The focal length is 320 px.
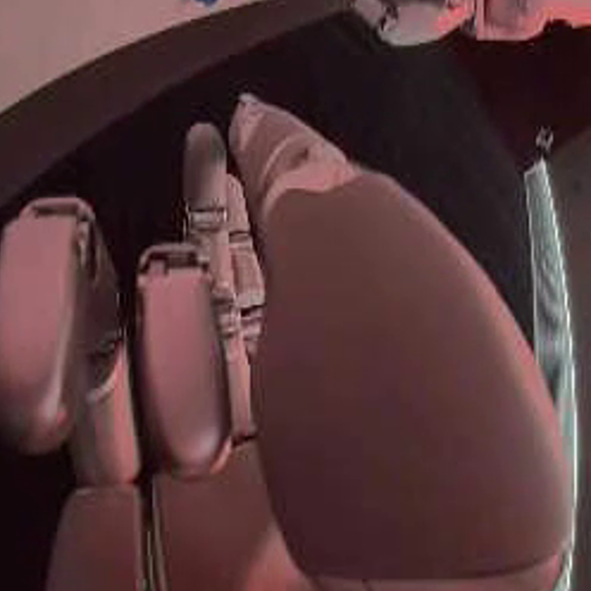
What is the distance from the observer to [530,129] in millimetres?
2297

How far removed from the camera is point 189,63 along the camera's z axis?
31.5cm

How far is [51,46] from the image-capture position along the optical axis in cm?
13.6

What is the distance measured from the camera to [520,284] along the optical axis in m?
1.821

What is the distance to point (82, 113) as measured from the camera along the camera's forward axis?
0.729 ft

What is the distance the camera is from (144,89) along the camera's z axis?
10.82 inches

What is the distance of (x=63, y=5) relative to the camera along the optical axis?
12.2cm

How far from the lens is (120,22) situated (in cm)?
17.0

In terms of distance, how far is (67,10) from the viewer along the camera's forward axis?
0.127 meters
